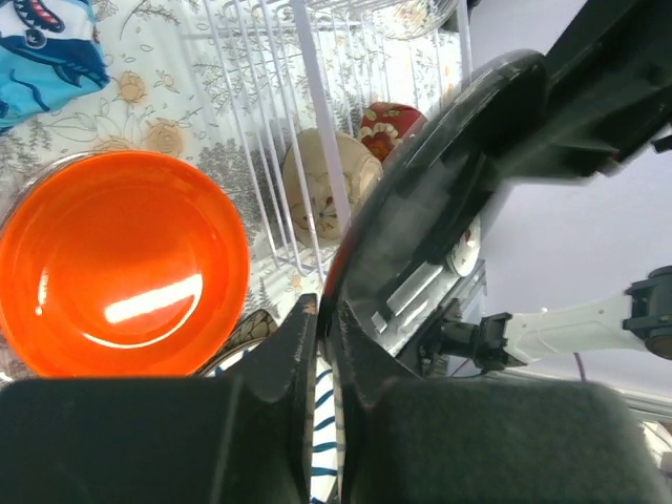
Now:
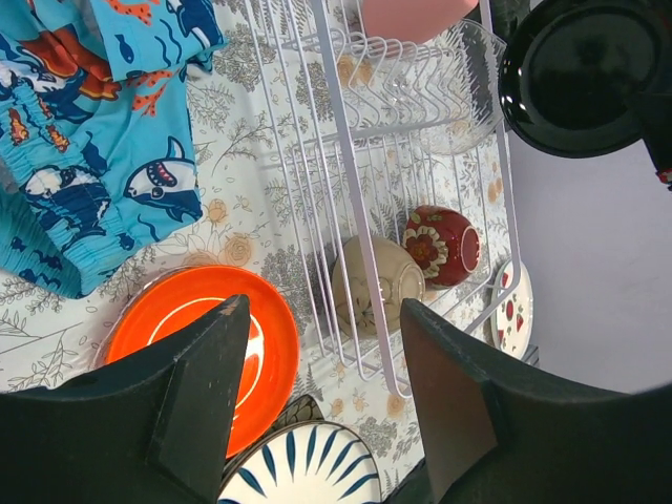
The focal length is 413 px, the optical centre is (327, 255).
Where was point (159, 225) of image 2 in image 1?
[44, 87]
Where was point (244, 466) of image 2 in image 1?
hidden
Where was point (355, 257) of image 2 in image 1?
[308, 151]
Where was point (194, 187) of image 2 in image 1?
[92, 39]
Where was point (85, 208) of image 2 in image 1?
out of view
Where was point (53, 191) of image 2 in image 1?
out of view
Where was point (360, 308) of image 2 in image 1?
[317, 208]
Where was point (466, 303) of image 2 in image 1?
hidden
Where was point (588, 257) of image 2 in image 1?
hidden
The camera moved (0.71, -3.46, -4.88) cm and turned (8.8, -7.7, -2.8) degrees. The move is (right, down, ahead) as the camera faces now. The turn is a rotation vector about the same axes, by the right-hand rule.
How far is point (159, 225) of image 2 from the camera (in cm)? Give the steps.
Same point in image 1: (44, 87)
Lens distortion: small
Corrected for the turn = (44, 87) rotated by (-8.8, 7.7, 2.8) degrees = (136, 156)
Shift in y = 156 - 225 = -69 px
Pixels from centre = 156 - 255 = -99 px
Depth = (focal length × move down - pixels from centre × move ahead) / shift = (413 × (-3.46) - (-99) × (-4.88)) / (-69) = (-1428.98 - 483.12) / (-69) = -1912.1 / (-69) = 27.7 cm
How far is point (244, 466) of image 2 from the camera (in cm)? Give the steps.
Same point in image 1: hidden, so can't triangulate
Depth ≈ 33.8 cm
